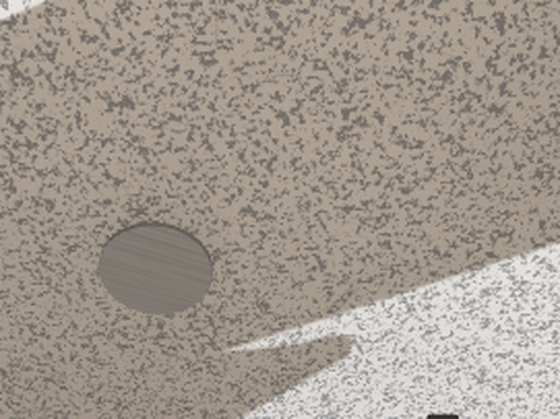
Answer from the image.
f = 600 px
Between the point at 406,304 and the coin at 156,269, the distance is 2 inches.
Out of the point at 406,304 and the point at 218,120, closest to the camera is the point at 218,120.
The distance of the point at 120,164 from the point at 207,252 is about 1 inch.
